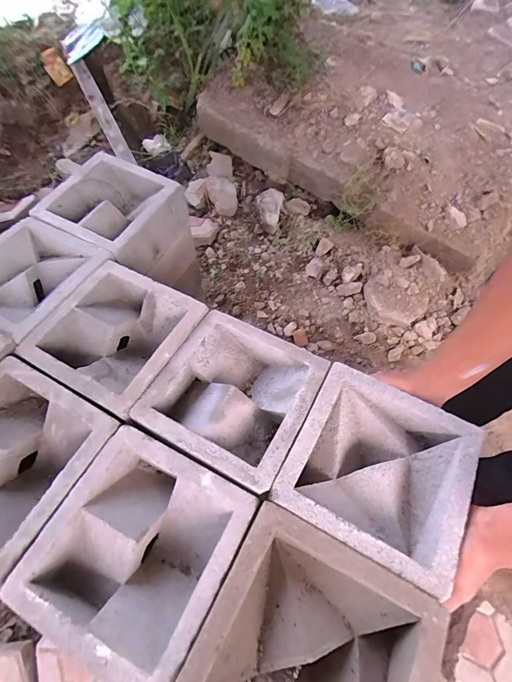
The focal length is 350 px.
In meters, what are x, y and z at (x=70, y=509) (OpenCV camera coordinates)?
(-0.207, 0.188, 0.388)

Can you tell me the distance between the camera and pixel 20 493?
0.436 meters

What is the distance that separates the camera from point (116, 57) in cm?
144.0

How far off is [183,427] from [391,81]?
1.539 metres

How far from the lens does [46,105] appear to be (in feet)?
4.604

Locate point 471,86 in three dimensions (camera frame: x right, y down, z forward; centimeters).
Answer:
(88.5, -104.5, 142.6)

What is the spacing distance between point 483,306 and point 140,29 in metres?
1.681

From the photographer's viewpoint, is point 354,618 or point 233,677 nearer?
point 233,677

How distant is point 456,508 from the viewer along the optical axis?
1.256 feet

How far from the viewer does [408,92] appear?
129.0cm

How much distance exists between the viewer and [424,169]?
1.176 m

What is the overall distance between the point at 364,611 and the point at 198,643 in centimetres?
16.7

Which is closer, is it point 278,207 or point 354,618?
point 354,618

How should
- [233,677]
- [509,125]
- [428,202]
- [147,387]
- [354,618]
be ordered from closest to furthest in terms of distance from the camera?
[233,677], [354,618], [147,387], [428,202], [509,125]

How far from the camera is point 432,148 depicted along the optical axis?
3.921 ft

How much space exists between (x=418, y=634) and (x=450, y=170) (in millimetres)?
1333

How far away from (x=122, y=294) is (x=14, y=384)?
20.8 cm

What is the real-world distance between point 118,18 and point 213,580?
188.6cm

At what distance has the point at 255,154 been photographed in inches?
52.87

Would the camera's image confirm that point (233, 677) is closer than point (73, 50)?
Yes

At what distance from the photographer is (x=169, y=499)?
16.58 inches

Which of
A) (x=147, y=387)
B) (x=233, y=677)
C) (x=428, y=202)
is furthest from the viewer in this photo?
(x=428, y=202)

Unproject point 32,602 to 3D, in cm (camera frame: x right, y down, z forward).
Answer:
(-22.1, 25.9, 34.4)
